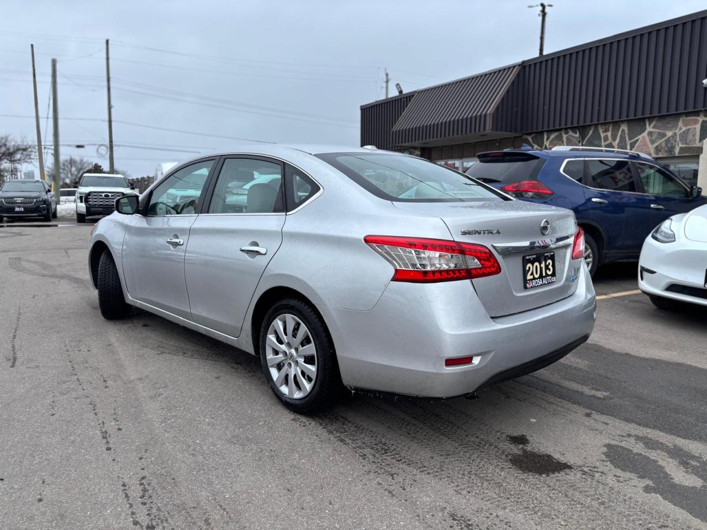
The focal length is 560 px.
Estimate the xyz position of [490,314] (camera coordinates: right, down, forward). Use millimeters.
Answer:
(665, 242, 2734)

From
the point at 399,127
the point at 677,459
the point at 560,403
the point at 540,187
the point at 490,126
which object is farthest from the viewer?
the point at 399,127

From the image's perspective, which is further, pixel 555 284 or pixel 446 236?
pixel 555 284

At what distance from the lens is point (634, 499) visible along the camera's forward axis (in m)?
2.46

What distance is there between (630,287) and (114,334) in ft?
20.5

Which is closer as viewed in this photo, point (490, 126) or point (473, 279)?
point (473, 279)

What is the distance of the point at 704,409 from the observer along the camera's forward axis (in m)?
3.47

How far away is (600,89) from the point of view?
1316 cm

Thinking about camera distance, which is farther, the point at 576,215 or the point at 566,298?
the point at 576,215

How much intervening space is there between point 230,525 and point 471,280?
1.49m

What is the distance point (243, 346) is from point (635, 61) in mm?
12197

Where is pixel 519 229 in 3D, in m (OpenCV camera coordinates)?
(0.86, -0.18, 2.91)

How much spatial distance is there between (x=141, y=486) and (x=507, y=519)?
1.61m

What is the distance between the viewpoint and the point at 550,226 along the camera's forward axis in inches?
122

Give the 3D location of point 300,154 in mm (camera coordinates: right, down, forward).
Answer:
(-333, -692, 3525)

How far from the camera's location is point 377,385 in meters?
2.83

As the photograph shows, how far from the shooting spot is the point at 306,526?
2.27 m

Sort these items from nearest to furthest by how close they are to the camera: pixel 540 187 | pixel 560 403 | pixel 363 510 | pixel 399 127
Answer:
pixel 363 510, pixel 560 403, pixel 540 187, pixel 399 127

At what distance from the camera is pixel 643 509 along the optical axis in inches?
94.0

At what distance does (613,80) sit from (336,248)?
40.5ft

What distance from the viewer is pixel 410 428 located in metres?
3.16

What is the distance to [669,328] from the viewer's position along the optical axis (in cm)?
538

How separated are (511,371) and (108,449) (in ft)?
6.82
